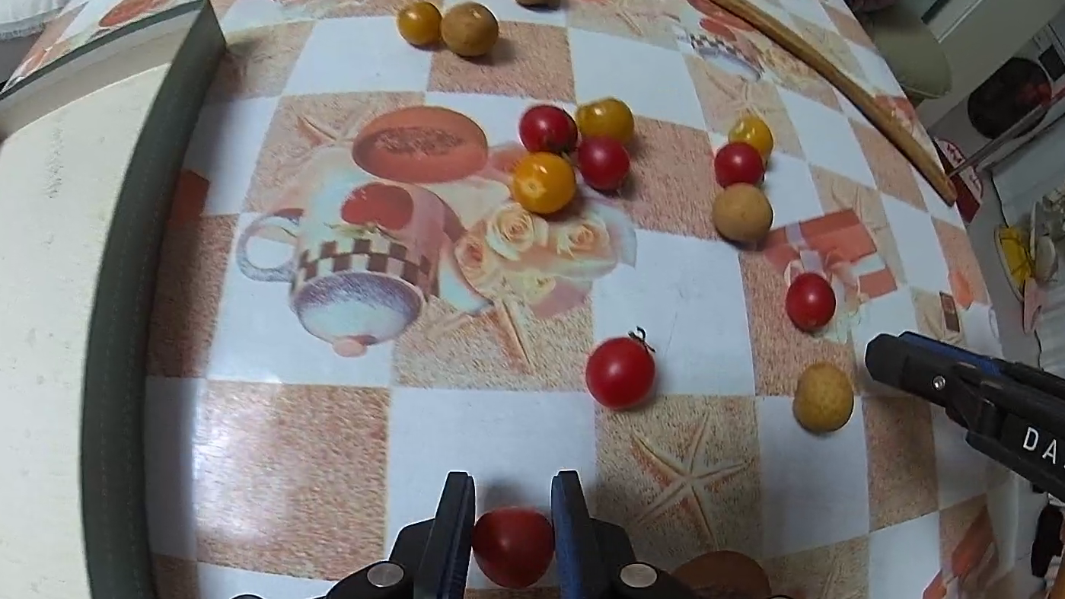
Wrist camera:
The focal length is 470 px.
<question>how far and which way, in camera directions (left/right, up/down, forward/back), is the round red tomato at (811,296) from the red cherry tomato at (510,540)? Roughly is fine.</question>
<answer>right by 12 centimetres, up by 7 centimetres, forward by 5 centimetres</answer>
<question>Given a maximum jaw aperture of 0.9 centimetres, is the yellow tomato at (544,180) too wide to be grasped between the jaws?</question>
<answer>yes</answer>
<question>in this photo, which way does the round red tomato at (811,296) have to slide to end up at the yellow tomato at (544,180): right or left?</question>
<answer>left</answer>
